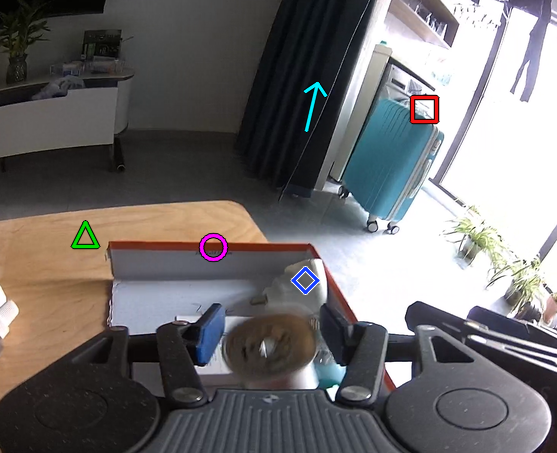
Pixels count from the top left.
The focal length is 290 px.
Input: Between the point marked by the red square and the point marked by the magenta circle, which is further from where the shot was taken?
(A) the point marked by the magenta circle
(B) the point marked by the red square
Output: B
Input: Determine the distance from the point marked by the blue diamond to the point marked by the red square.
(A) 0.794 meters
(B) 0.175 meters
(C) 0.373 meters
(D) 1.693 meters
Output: D
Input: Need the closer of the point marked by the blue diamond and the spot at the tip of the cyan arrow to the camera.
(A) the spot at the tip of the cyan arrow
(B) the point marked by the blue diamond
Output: B
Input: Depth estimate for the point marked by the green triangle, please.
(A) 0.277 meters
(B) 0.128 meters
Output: A
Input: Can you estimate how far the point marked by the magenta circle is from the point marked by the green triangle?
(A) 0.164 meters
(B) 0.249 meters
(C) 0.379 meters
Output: A
